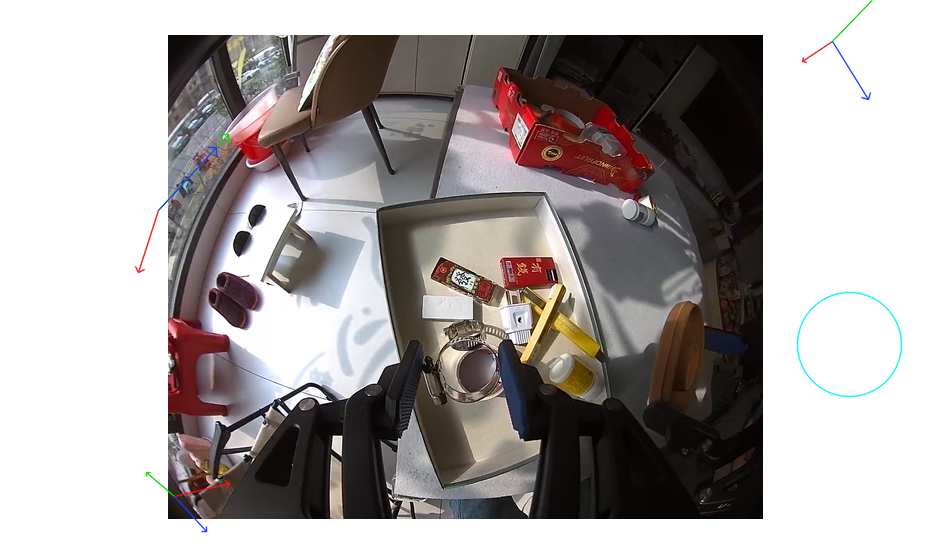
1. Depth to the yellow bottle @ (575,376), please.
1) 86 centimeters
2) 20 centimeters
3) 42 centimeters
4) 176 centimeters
2) 20 centimeters
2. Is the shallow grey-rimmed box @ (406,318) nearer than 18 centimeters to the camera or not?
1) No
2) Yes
1) No
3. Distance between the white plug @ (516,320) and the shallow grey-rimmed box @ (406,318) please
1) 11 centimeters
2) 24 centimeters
1) 11 centimeters
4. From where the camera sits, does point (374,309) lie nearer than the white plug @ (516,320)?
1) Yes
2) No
2) No
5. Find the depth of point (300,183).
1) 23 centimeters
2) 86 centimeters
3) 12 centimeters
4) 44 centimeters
2) 86 centimeters
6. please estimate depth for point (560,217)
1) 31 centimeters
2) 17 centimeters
1) 31 centimeters
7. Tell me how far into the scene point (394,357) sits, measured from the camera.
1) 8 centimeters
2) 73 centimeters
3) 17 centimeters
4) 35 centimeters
2) 73 centimeters
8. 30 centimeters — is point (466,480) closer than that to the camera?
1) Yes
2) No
1) Yes
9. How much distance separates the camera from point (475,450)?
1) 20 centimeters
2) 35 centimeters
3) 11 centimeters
1) 20 centimeters
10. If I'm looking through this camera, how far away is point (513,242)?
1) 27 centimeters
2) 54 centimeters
1) 27 centimeters
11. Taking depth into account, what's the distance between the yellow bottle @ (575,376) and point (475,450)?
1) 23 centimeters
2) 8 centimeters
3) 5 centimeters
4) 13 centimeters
4) 13 centimeters
